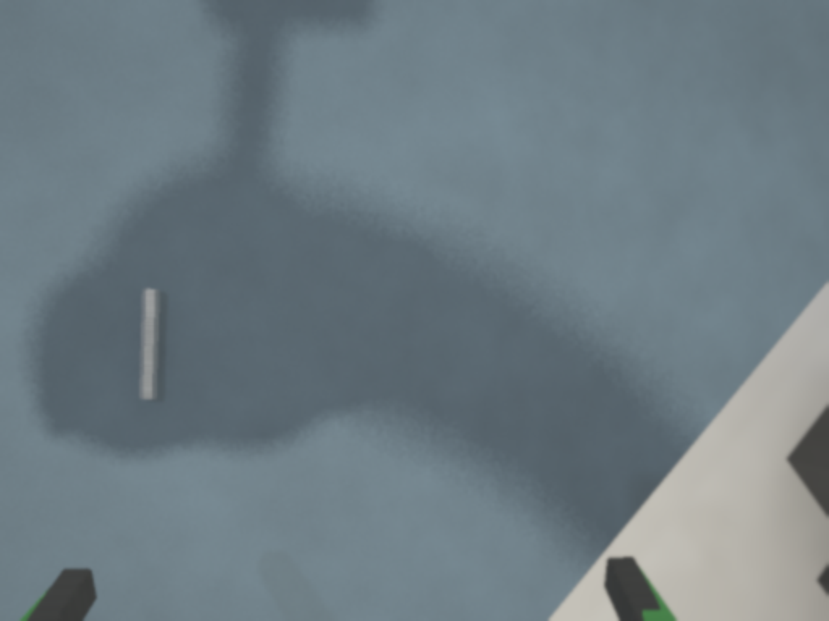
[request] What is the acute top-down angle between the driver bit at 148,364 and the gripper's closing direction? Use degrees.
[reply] 88 deg
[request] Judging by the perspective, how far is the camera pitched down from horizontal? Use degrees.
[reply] 70 deg
